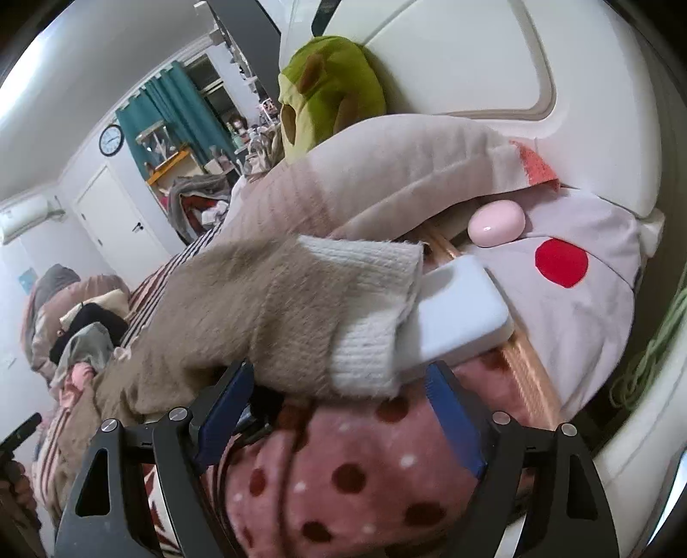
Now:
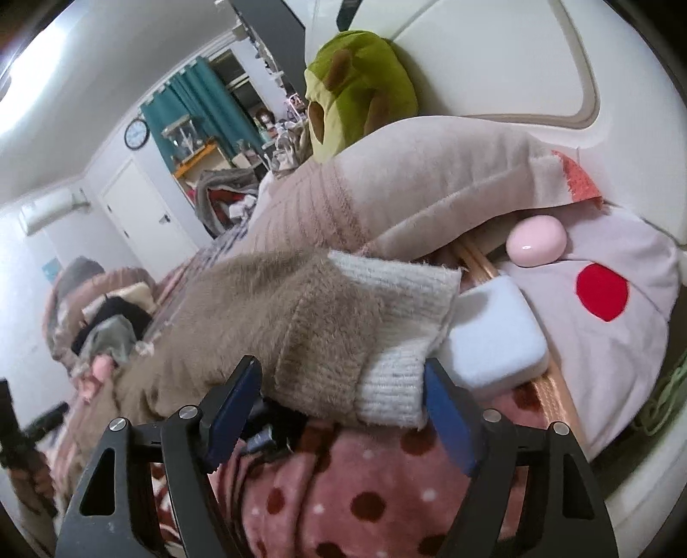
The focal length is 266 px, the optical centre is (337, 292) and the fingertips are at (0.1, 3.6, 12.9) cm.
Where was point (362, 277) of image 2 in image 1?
[329, 256]
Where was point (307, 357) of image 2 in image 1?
[280, 332]
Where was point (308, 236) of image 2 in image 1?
[280, 225]
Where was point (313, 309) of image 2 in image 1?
[284, 287]
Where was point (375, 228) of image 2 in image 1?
[342, 216]
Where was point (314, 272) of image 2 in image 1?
[286, 255]
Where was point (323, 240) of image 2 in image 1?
[294, 227]
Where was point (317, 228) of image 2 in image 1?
[289, 217]
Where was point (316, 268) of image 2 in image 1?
[287, 251]
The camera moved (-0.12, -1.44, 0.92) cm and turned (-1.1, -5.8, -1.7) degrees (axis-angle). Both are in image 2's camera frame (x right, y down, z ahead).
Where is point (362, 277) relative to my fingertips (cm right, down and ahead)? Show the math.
In image 1: (329, 256)
Lens distortion: small
Corrected for the turn = (329, 256) rotated by (1.1, 5.8, 1.7) degrees = (357, 251)
Parallax in y = 251 − 277 = -26 px
Pixels from centre = 251 − 292 = -41 px
Depth = (focal length × move down − pixels from centre × move ahead) ÷ parallax = (266 × (-1.44) − (-41) × 0.92) ÷ (-26) = (-383.04 − (-37.72)) ÷ (-26) = -345.32 ÷ (-26) = 13.3 cm
Right of the camera = (x − centre x) × depth ÷ focal length = (362 − 337) × 13.3 ÷ 266 = 1.2 cm
Down from the camera = (y − centre y) × depth ÷ focal length = (277 − 292) × 13.3 ÷ 266 = -0.8 cm
Offset = (right, down, depth) − fingertips = (1.2, -0.8, 13.3) − (0.1, 3.6, 12.9) = (1.1, -4.4, 0.4) cm
Would closing now pinch that exact spot? no
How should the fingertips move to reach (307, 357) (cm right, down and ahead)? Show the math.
In image 1: (280, 332)
Lens distortion: small
Corrected for the turn = (280, 332) rotated by (1.1, 5.8, 1.7) degrees = (307, 325)
Parallax in y = 325 − 357 = -32 px
Pixels from centre = 325 − 292 = 33 px
Depth = (focal length × move down − pixels from centre × move ahead) ÷ parallax = (266 × (-1.44) − 33 × 0.92) ÷ (-32) = (-383.04 − 30.36) ÷ (-32) = -413.4 ÷ (-32) = 12.9 cm
Right of the camera = (x − centre x) × depth ÷ focal length = (307 − 337) × 12.9 ÷ 266 = -1.5 cm
Down from the camera = (y − centre y) × depth ÷ focal length = (357 − 292) × 12.9 ÷ 266 = 3.2 cm
Offset = (right, down, depth) − fingertips = (-1.5, 3.2, 12.9) − (0.1, 3.6, 12.9) = (-1.6, -0.4, 0.0) cm
Would closing now pinch that exact spot? yes
